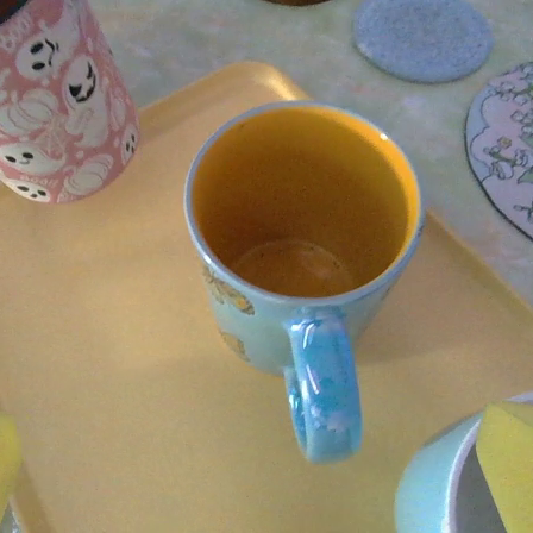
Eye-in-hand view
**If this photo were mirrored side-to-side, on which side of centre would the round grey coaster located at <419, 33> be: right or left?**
left

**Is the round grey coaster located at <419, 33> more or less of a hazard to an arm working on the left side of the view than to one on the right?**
less

